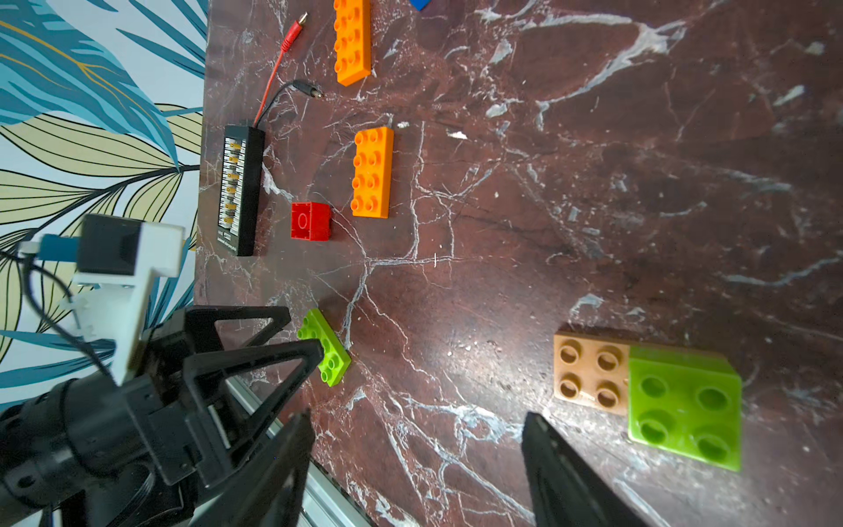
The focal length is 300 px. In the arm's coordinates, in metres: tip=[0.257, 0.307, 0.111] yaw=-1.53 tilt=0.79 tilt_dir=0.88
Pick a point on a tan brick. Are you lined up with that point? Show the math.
Tan brick: at (589, 371)
Where the gripper would land if it went straight down: (517, 355)
Gap right in the picture ≈ 0.038 m
Gap up in the picture ≈ 0.001 m
Picture right, in the arm's axes = (cos(yaw), sin(yaw)) = (cos(-1.53), sin(-1.53)) = (0.041, -0.999)
Picture up, in the arm's axes = (-sin(yaw), cos(yaw)) = (0.999, 0.041)
Move = gap right × picture right + gap up × picture up = 0.038 × (0.041, -0.999) + 0.001 × (0.999, 0.041) = (0.003, -0.038) m
New position = tip + move = (0.257, 0.307) + (0.003, -0.038) = (0.260, 0.269) m
Length of the move = √(0.003² + (-0.038)²) = 0.038 m
Lined up (within 0.02 m)? 0.038 ≥ 0.02, so no
